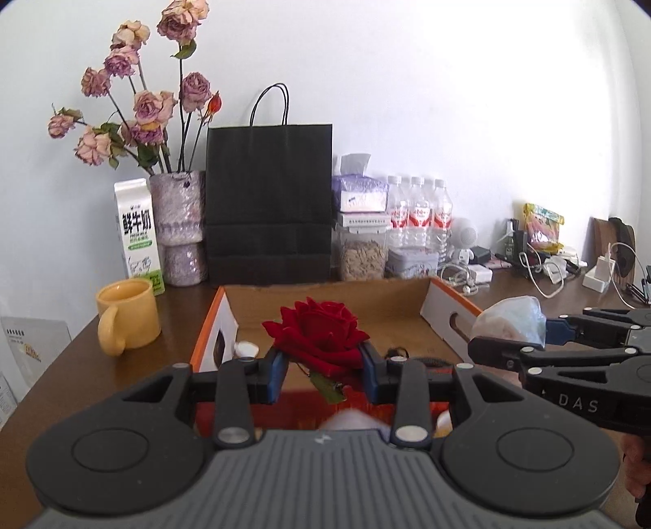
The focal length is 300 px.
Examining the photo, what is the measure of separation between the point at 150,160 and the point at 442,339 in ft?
2.009

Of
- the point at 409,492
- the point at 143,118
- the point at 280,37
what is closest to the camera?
the point at 409,492

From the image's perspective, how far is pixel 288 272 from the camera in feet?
2.031

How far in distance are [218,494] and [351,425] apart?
171 millimetres

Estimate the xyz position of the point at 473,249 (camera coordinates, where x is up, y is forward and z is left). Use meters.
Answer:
(0.061, 0.769, -0.412)

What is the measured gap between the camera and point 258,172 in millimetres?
559

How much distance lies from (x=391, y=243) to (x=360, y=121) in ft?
0.975

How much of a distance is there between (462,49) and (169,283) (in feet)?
3.155

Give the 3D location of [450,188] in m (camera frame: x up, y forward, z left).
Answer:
(0.218, 0.731, -0.332)

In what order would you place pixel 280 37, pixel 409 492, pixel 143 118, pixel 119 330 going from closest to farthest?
pixel 409 492 < pixel 119 330 < pixel 143 118 < pixel 280 37

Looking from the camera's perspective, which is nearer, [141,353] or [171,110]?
[141,353]

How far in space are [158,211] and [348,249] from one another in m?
0.395

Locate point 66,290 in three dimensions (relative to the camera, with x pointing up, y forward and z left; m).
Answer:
(-0.055, 0.656, 0.760)

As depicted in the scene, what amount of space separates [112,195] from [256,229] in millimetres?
409

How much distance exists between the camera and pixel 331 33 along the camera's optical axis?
1.853 ft

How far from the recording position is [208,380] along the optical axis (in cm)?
9.1

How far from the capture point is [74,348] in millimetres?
342

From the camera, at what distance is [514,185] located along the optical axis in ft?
2.472

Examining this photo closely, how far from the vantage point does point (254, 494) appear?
41 millimetres

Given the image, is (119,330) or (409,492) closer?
(409,492)

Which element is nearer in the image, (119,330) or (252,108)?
(119,330)

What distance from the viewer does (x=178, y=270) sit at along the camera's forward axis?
59.0 cm

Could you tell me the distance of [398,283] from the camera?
456 mm
